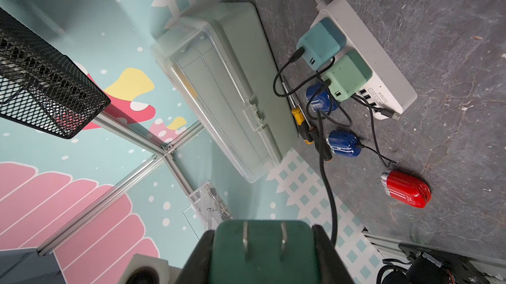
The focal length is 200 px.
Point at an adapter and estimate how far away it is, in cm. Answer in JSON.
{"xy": [323, 40], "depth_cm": 24.5}
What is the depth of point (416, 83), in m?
0.250
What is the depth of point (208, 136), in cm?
92.0
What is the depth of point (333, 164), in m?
0.604
